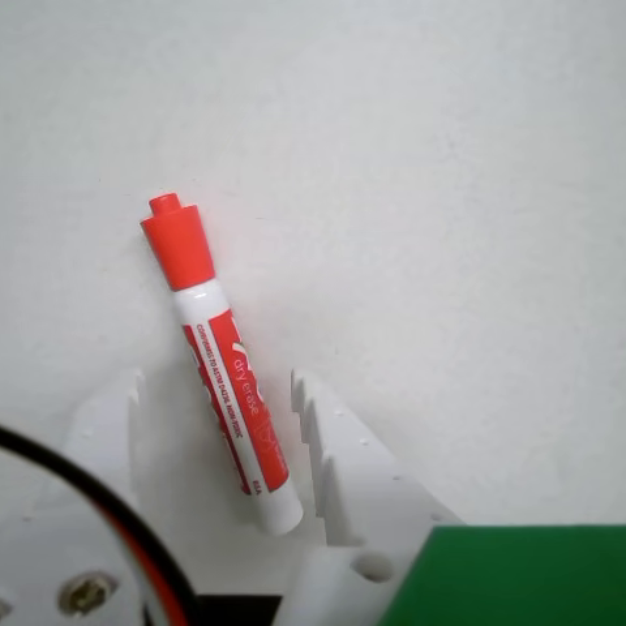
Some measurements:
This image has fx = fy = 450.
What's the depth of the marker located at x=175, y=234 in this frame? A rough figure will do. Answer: Depth: 14 cm.
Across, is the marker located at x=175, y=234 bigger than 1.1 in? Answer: No
